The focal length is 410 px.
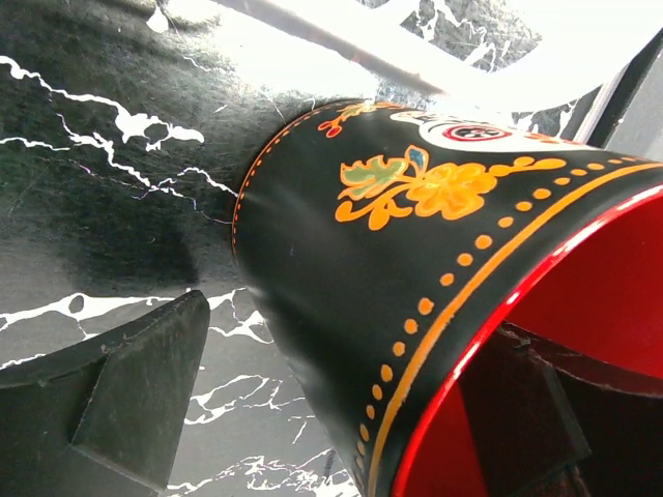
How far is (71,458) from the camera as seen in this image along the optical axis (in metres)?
0.061

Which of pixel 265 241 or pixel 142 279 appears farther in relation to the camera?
pixel 142 279

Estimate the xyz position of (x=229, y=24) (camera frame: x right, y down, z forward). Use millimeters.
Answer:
(-33, -72, 126)

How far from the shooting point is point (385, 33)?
0.491ft

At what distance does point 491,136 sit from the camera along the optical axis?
9.0 cm

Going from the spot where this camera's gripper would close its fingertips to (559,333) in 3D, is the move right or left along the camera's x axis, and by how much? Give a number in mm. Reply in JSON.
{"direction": "right", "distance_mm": 77}

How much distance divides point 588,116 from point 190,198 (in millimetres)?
215

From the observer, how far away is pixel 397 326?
0.222 ft

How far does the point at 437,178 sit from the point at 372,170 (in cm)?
1.9

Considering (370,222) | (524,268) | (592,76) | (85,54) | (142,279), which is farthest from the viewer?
(592,76)

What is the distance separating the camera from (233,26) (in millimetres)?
127

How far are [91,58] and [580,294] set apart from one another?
0.162m

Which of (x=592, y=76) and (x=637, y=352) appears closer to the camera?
(x=637, y=352)

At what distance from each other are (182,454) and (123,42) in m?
0.115

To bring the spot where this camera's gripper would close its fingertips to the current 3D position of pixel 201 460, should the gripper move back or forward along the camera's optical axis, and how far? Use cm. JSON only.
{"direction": "forward", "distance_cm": 4.9}

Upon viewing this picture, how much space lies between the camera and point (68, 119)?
118 mm

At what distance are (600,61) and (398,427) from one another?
0.753 feet

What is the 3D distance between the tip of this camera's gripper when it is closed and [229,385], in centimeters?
7.3

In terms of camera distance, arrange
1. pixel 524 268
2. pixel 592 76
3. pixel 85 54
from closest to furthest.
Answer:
pixel 524 268 < pixel 85 54 < pixel 592 76

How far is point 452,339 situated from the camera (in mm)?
60

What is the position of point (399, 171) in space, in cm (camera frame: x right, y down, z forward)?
(1.5, -1.8, 9.0)

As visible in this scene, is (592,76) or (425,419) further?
(592,76)

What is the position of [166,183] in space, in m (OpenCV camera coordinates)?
(-0.057, -0.023, 0.138)

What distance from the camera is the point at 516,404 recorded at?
0.076 meters

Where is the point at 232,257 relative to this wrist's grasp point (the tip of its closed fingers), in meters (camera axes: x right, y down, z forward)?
(-0.038, -0.017, 0.011)

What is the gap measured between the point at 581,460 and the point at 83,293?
14.9 centimetres

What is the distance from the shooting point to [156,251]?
0.478 feet
